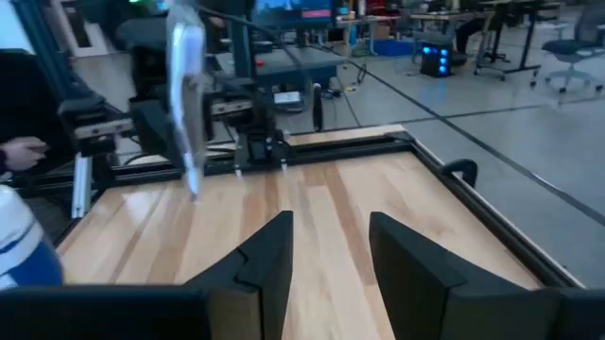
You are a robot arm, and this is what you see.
### Say the depth of pixel (544, 209). In centimetres, please.
179 centimeters

### Could you estimate how far pixel (155, 240) is from the camera? In centimetres, please.
52 centimeters

### Tell me the distance from the viewpoint to pixel (456, 163). In centimetres, please.
60 centimeters

### Which has the larger distance to the camera, pixel (367, 215) or pixel (535, 112)?
Pixel (535, 112)

### Ranking pixel (487, 41) and pixel (546, 224) by distance from the camera, which comes out farther?
Pixel (487, 41)

